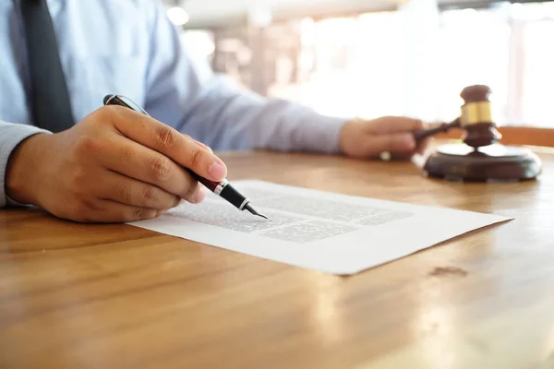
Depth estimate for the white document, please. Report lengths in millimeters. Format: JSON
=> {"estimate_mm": 651}
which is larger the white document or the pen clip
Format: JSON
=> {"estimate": "white document"}
